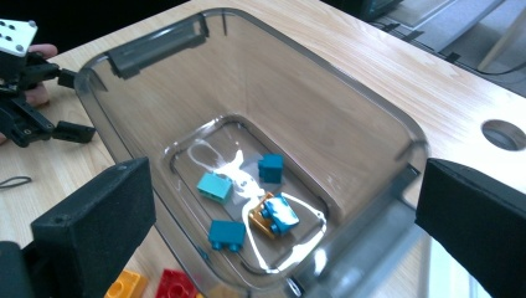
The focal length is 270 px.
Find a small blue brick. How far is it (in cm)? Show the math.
Location: (213, 186)
Edges: (200, 181), (230, 193)
Size in the image = sqrt((230 - 200)^2 + (193 - 181)^2) = 32 px
Real size ≈ 3.3 cm
Depth = focal length * real size / size in the image = 270 * 3.3 / 32 = 27.8 cm
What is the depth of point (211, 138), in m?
0.330
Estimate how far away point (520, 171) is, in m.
0.297
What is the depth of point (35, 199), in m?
0.291
